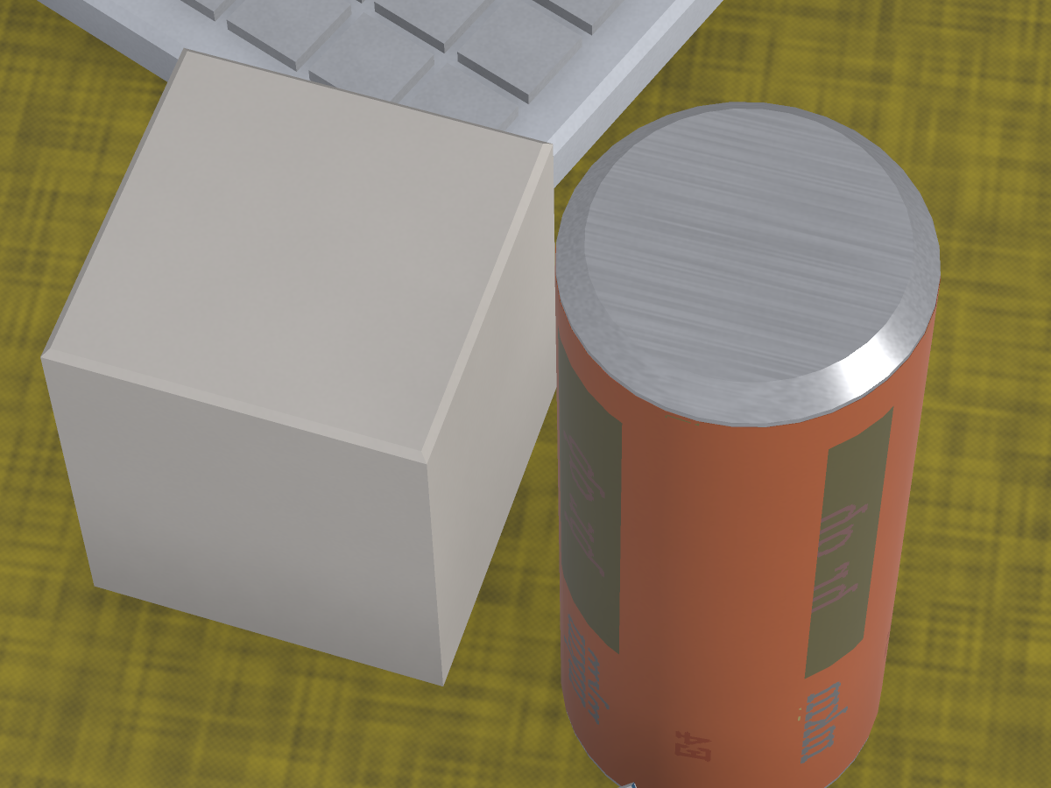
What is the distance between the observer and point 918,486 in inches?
25.73

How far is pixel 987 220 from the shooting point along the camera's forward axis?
0.682 m

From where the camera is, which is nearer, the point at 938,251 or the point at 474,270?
the point at 938,251

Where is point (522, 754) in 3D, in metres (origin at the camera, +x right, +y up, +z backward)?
(-0.001, -0.060, -0.628)

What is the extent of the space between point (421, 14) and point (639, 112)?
0.044 meters

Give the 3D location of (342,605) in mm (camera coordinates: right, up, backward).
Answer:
(-30, -34, -620)

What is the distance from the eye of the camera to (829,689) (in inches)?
23.10

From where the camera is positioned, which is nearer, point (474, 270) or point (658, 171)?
point (658, 171)

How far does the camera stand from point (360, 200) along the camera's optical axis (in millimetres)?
594

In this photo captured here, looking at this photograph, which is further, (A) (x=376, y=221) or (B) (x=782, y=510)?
(A) (x=376, y=221)

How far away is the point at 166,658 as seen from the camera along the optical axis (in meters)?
0.638

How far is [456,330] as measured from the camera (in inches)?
22.89

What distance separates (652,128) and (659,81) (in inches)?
6.64

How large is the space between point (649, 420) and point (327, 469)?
81mm

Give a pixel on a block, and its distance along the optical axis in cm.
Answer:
(309, 362), 57.9 cm

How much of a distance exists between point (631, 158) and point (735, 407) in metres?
0.041

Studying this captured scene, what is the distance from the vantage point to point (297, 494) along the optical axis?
592mm

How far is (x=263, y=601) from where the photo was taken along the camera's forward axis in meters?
0.628
